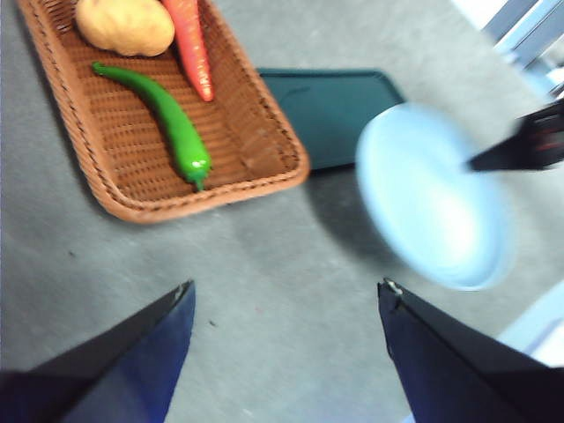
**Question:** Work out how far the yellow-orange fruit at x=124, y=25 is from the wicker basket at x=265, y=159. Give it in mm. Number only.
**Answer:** 186

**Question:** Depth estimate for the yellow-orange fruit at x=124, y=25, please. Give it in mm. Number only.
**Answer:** 388

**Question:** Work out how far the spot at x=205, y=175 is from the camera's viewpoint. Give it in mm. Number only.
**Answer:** 366

